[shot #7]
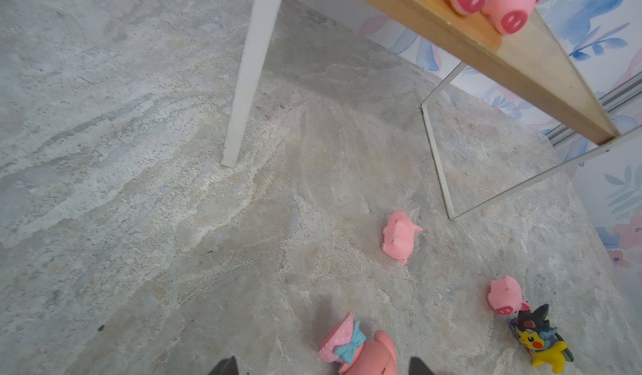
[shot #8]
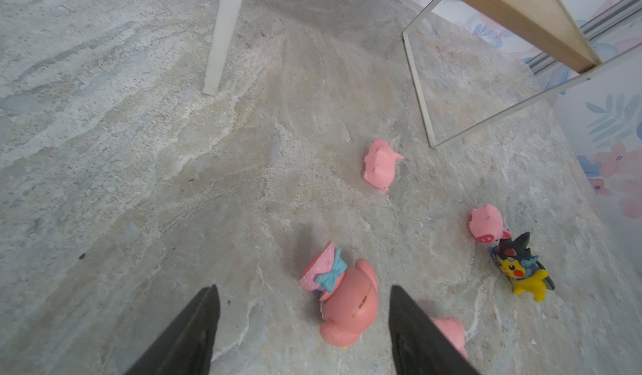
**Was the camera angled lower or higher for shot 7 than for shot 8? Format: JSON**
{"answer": "higher"}

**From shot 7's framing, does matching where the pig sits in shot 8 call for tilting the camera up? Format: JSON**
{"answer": "no"}

